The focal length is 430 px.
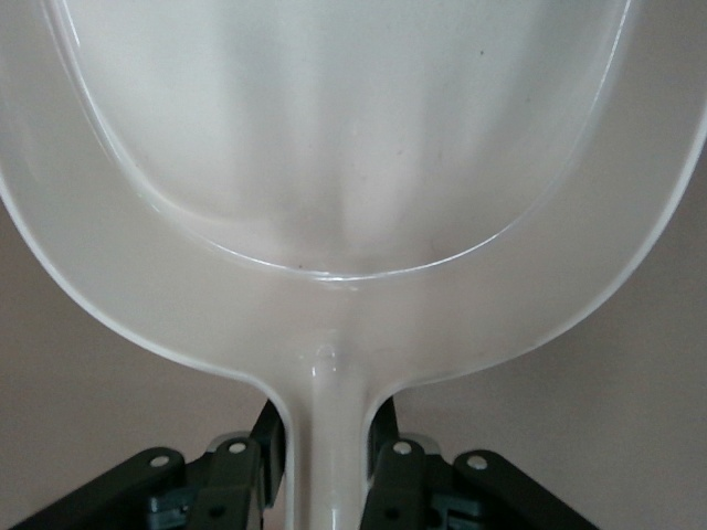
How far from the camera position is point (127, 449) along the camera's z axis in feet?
0.836

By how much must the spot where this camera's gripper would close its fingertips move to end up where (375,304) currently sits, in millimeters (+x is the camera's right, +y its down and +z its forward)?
(17, -49, 5)

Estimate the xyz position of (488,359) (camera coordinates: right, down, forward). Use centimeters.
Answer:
(4.1, 2.8, 13.4)

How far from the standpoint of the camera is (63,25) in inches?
5.91

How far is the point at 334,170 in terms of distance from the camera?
17.1 cm

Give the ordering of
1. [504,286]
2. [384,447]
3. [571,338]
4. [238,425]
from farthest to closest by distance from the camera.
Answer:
1. [238,425]
2. [571,338]
3. [504,286]
4. [384,447]

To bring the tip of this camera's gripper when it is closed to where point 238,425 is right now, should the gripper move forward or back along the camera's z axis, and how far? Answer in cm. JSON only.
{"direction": "forward", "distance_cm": 7.7}

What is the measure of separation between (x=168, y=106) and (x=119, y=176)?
0.107ft

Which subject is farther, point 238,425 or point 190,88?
point 238,425

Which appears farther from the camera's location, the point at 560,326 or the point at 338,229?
the point at 338,229

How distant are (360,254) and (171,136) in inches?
3.46

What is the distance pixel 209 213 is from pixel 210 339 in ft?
0.189

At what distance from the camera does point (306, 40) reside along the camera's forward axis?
0.155 metres

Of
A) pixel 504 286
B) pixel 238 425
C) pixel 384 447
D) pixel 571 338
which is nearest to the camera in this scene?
pixel 384 447

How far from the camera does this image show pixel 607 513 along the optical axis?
0.249 m

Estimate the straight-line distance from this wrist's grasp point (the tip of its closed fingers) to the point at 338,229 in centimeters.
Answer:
8.0

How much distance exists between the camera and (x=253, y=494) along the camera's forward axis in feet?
0.310

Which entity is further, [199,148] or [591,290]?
[199,148]

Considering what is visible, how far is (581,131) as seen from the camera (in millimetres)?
156

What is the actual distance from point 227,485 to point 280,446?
4.2 centimetres

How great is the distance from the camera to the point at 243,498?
0.089 metres

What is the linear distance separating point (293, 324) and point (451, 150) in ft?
0.297

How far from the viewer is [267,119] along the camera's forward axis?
166 millimetres

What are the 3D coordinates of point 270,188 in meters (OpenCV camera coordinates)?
(-0.035, -0.033, 0.174)

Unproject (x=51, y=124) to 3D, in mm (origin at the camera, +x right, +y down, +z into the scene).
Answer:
(-103, -49, 143)

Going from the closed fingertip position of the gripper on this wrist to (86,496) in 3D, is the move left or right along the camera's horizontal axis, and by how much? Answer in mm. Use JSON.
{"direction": "left", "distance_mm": 51}

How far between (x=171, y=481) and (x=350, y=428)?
54mm
